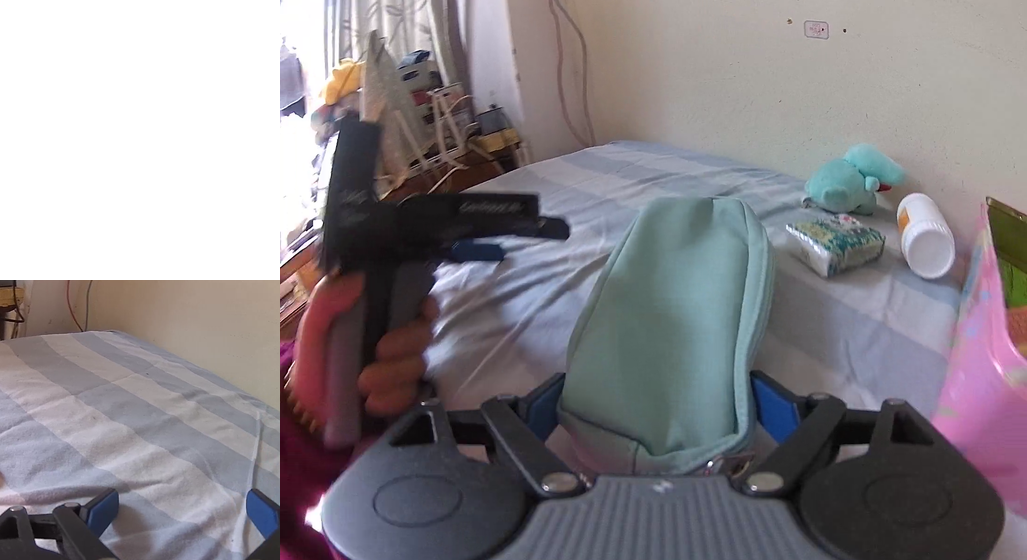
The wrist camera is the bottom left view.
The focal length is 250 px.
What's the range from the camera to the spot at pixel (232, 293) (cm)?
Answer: 40 centimetres
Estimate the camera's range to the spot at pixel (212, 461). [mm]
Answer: 227 millimetres
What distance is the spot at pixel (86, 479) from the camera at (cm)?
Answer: 17 centimetres
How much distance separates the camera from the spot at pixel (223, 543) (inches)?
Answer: 6 inches
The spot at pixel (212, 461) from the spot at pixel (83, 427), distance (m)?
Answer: 0.12 metres
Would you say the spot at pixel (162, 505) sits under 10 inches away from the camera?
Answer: Yes
